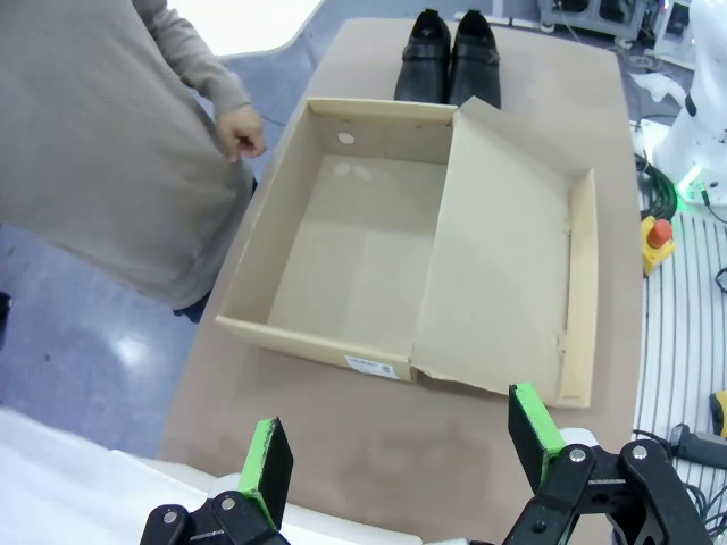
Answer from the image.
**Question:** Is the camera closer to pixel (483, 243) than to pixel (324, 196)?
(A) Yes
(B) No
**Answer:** (A) Yes

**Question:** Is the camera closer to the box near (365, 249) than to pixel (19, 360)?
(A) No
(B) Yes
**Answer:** (B) Yes

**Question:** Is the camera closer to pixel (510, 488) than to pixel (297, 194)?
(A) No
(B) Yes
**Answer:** (B) Yes

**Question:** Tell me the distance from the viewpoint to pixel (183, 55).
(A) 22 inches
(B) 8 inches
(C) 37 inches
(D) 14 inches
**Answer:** (A) 22 inches

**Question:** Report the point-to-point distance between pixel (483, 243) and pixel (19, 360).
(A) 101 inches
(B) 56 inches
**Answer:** (A) 101 inches

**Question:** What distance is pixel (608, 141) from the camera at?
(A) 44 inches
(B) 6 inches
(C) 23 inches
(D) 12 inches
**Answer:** (C) 23 inches

